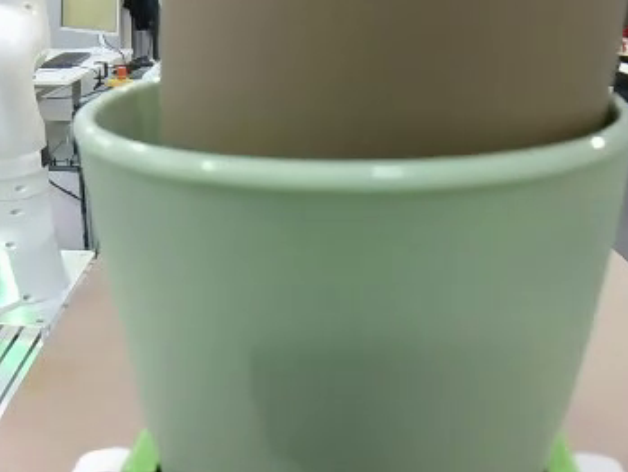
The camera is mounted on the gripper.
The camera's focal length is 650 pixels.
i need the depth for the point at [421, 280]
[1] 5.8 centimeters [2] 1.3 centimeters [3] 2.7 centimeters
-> 1
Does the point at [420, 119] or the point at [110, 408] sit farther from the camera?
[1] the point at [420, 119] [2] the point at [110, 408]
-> 2
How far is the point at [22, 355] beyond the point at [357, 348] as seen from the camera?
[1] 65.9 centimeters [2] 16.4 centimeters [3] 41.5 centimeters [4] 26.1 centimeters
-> 1
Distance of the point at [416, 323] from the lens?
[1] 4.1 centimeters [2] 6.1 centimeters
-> 2
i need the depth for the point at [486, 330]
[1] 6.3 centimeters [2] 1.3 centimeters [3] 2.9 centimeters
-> 1
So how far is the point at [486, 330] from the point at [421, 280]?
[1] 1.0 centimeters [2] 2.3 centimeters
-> 1
